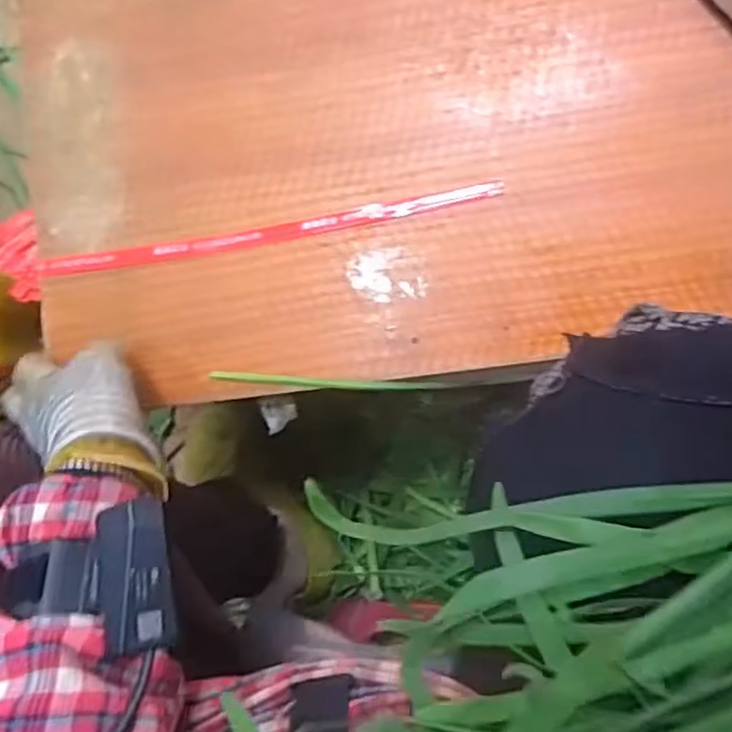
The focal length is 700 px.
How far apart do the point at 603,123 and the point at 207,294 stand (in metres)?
0.304

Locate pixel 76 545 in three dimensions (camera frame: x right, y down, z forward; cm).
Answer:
(-14.2, 8.7, 38.3)

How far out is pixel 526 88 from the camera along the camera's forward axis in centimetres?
46.4

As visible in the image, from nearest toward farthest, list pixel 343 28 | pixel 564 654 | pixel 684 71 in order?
pixel 564 654 < pixel 684 71 < pixel 343 28

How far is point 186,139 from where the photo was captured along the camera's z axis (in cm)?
51.9

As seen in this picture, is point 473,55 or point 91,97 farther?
point 91,97

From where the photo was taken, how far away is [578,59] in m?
0.458

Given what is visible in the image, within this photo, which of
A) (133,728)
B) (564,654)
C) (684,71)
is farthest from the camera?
(684,71)

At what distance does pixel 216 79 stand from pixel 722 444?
16.51 inches

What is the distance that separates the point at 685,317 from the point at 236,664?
0.365 metres

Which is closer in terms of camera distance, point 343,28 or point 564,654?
point 564,654

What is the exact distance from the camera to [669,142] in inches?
17.64

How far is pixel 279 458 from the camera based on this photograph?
2.536 ft

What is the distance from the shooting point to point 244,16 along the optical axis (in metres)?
0.502

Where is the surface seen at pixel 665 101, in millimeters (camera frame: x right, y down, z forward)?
(208, -183, 447)

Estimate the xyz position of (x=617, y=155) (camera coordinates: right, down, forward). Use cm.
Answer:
(17.6, -14.7, 45.4)

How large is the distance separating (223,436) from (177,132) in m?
0.377

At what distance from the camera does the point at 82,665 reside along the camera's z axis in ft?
1.159

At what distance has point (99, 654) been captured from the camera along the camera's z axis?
36.1 cm

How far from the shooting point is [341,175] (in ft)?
1.631

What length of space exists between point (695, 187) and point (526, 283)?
0.134 m

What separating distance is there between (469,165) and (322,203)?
0.109 metres

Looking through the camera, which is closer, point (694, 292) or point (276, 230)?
point (694, 292)
